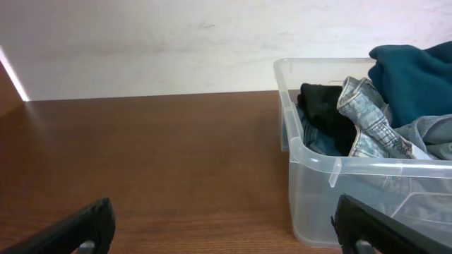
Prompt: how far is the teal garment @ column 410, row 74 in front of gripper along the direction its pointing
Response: about 21.8 centimetres

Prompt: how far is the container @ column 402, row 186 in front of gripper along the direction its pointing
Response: about 7.5 centimetres

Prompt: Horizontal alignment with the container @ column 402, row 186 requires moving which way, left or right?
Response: right

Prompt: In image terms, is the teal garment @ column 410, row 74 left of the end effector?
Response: no

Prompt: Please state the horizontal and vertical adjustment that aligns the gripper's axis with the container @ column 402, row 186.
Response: right: 14.5 centimetres / down: 5.3 centimetres

